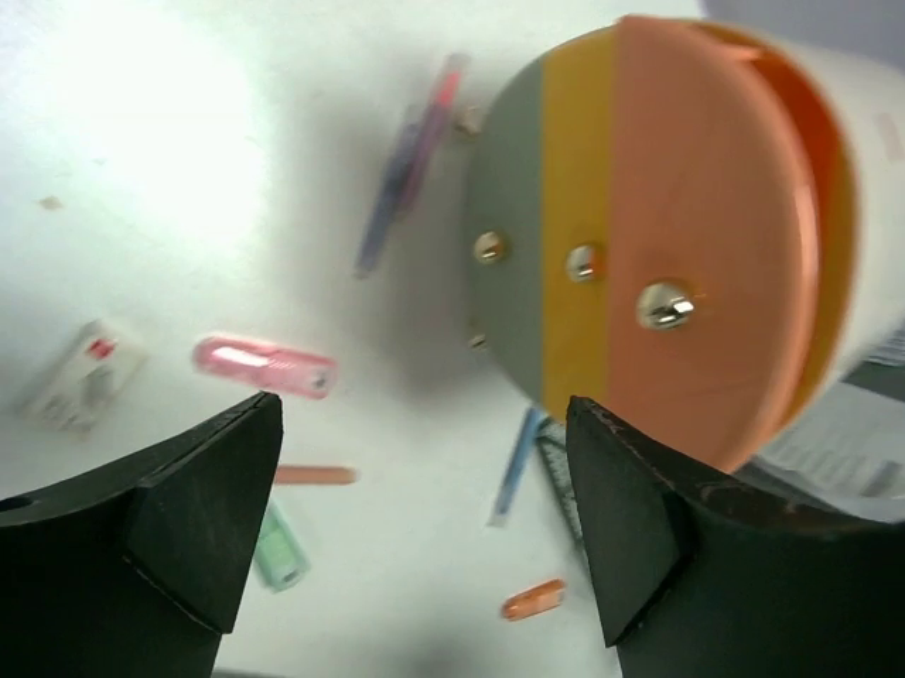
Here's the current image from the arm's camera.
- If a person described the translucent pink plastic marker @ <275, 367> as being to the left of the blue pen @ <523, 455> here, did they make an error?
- No.
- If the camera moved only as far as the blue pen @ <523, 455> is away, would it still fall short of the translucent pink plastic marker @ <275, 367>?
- No.
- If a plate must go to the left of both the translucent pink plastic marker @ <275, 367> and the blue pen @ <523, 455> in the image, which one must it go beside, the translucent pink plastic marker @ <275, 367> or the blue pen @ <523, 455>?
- The translucent pink plastic marker.
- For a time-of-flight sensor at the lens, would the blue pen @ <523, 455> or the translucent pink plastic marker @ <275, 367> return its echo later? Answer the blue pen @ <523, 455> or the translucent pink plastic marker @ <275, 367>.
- The blue pen.
